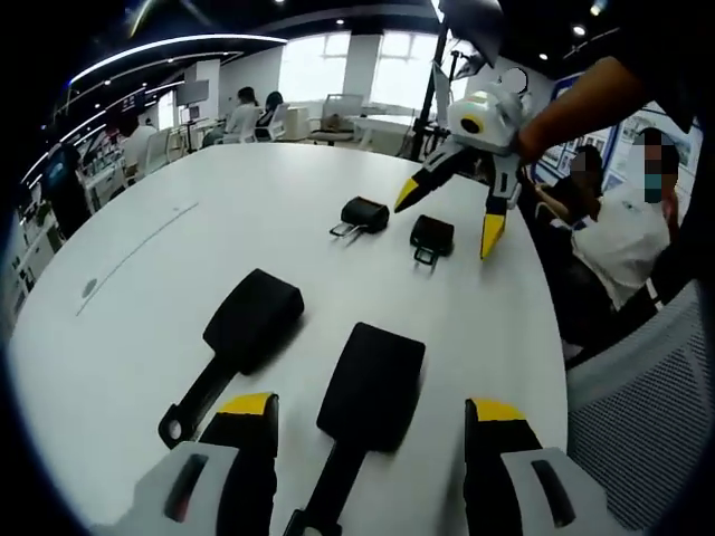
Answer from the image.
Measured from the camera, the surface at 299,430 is 12 cm away.
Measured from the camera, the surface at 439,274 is 25 cm away.
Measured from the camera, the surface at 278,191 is 36 cm away.
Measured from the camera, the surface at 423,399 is 15 cm away.
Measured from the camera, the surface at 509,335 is 20 cm away.
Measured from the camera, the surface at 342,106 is 237 cm away.
